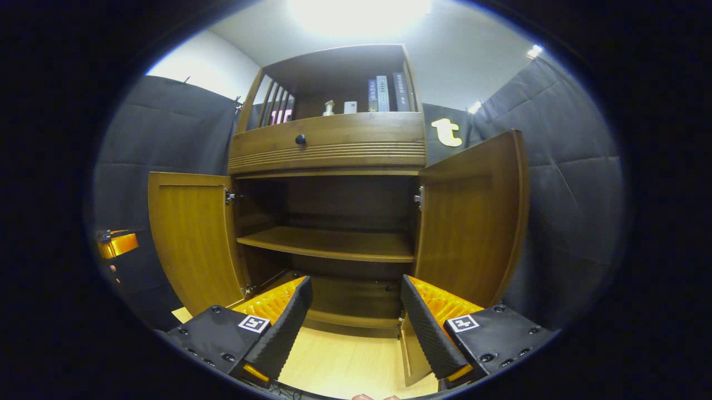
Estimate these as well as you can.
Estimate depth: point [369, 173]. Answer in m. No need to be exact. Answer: It's 0.38 metres away.
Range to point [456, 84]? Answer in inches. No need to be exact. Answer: 39 inches or so.
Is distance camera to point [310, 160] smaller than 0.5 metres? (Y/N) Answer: Y
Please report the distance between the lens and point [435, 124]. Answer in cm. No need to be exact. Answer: I'd estimate 107 centimetres.
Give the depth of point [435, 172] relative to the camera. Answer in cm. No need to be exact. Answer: Looks like 27 centimetres.
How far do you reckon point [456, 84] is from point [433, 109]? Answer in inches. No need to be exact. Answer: Estimated: 17 inches.
